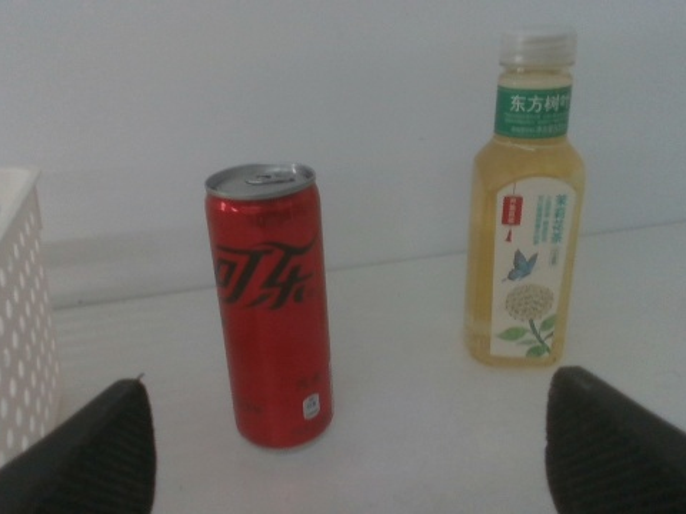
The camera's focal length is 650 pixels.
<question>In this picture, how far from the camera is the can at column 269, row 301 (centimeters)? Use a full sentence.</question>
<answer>Measured from the camera, the can at column 269, row 301 is 30.4 cm away.</answer>
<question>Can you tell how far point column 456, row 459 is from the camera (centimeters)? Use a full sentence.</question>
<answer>The range from the camera to point column 456, row 459 is 34.7 cm.</answer>
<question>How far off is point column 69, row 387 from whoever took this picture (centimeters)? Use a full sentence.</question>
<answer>The distance from the camera to point column 69, row 387 is 40.8 cm.</answer>
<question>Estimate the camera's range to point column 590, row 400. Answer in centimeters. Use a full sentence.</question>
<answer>In this image, the depth of point column 590, row 400 is roughly 10.3 cm.</answer>
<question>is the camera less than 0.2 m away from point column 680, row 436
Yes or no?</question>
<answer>yes</answer>
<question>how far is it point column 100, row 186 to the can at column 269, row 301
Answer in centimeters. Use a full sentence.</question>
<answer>In the real scene, point column 100, row 186 and the can at column 269, row 301 are separated by 24.0 cm, point to point.</answer>
